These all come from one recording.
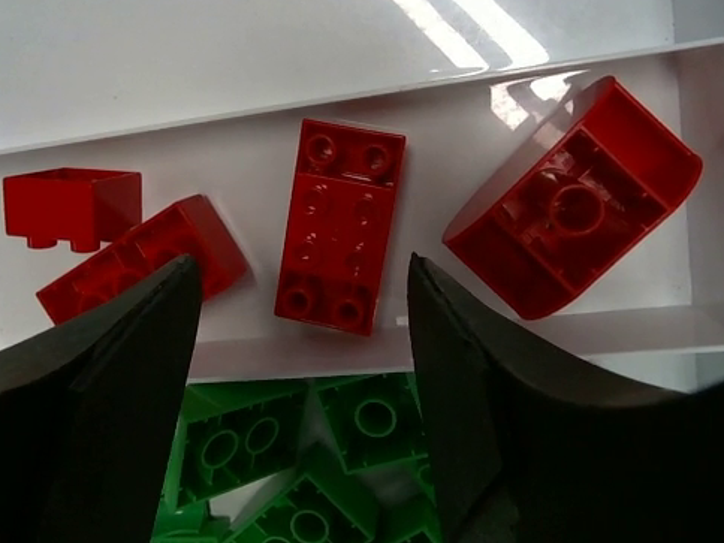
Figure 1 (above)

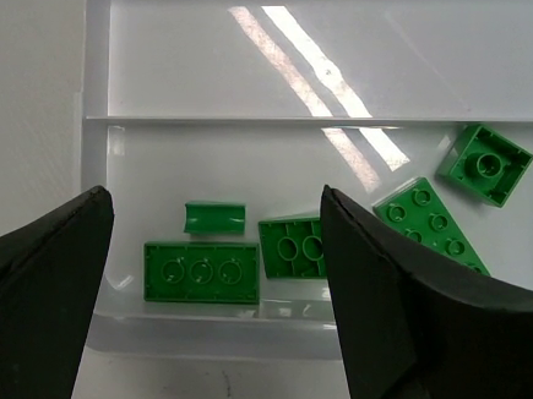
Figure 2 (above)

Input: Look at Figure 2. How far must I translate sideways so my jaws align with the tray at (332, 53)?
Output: Right: 61 millimetres.
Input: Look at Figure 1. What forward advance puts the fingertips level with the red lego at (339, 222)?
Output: 27 millimetres.
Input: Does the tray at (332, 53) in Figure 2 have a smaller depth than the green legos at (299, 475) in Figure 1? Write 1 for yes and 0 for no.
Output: 0
